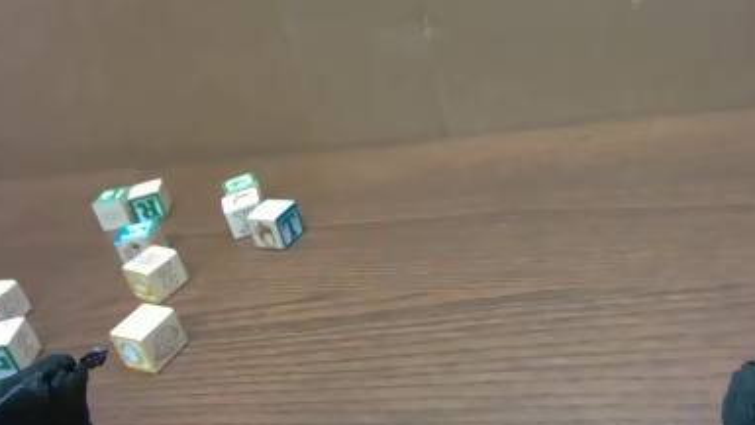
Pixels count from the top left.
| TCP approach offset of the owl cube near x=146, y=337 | 24.2 centimetres |
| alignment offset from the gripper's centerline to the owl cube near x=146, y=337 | Left by 17.5 centimetres, then down by 19.7 centimetres |
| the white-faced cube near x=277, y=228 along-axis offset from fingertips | 36.5 centimetres |
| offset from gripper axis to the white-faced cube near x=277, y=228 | Left by 11.7 centimetres, then down by 19.0 centimetres |
